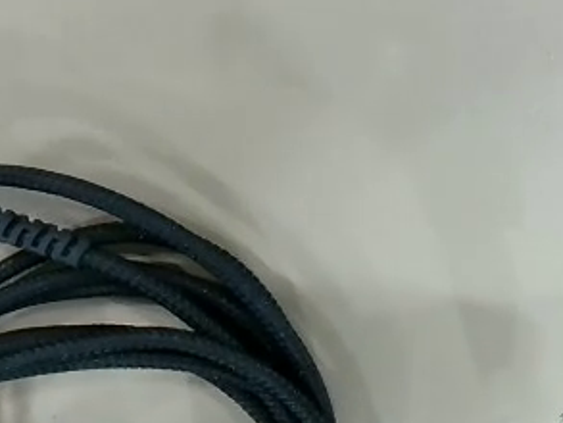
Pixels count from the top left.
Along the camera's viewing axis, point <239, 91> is 5.4 inches out.
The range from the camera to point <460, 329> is 5.8 inches.
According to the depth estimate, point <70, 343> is 5.3 inches from the camera.
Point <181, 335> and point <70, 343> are 0.9 inches apart.
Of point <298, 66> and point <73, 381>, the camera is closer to point <298, 66>.
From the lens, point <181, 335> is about 5.2 inches away.
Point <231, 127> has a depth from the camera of 5.4 inches.
